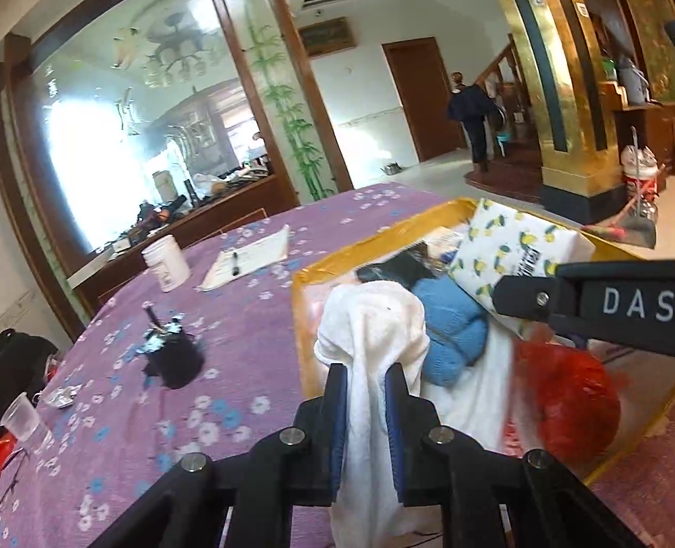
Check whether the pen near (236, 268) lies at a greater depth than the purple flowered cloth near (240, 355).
yes
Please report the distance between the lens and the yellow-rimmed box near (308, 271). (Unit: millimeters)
362 mm
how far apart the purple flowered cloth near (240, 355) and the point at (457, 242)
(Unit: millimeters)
259 mm
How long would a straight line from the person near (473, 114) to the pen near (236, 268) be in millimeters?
2931 mm
